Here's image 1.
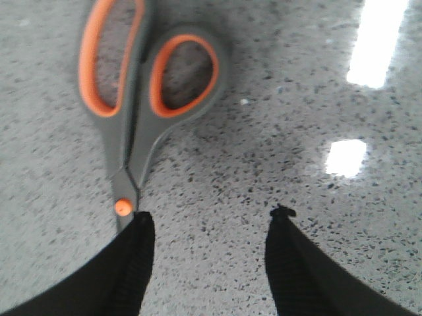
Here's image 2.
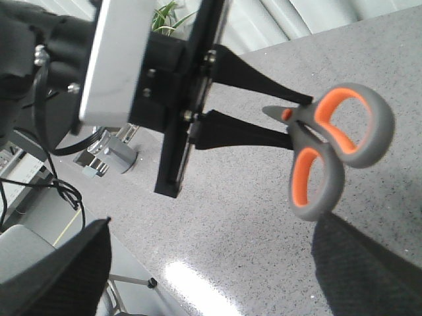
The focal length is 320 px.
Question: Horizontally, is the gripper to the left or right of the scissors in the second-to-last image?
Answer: right

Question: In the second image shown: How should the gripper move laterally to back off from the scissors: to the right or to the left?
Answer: left

